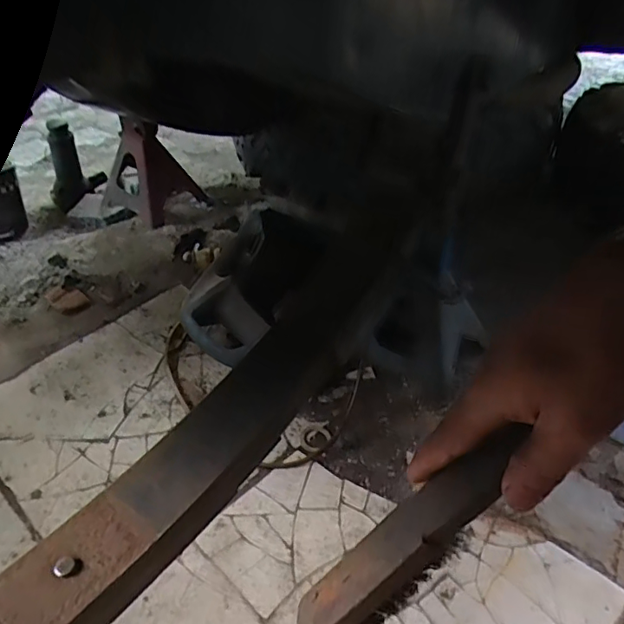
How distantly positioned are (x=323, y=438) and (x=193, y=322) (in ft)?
0.838

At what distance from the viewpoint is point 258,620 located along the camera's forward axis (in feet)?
1.828

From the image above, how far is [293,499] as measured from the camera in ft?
2.171

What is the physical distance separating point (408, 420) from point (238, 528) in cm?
27.3

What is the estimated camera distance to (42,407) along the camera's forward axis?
74.3 cm

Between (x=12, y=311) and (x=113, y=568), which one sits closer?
(x=113, y=568)

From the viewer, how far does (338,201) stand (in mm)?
1064

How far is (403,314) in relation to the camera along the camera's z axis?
879mm

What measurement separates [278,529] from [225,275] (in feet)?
1.284

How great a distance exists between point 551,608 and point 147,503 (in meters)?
0.431

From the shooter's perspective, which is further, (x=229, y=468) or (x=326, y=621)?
(x=229, y=468)

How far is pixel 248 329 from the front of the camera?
80.4 centimetres

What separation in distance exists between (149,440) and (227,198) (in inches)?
25.54

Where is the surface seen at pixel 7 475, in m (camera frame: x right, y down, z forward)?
(-0.375, 0.201, 0.671)

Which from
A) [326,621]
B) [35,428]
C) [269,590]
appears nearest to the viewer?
[326,621]

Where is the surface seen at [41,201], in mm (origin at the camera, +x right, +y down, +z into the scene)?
(-591, -241, 1190)

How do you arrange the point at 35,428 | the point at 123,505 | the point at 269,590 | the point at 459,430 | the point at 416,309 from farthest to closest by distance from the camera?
the point at 416,309, the point at 35,428, the point at 269,590, the point at 123,505, the point at 459,430

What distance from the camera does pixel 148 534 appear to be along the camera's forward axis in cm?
37.1

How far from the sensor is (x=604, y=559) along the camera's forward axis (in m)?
0.590

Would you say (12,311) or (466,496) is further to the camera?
(12,311)

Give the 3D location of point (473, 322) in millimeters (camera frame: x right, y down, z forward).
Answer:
(230, 15, 776)

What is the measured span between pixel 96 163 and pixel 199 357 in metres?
0.760

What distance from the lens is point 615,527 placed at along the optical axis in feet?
2.018
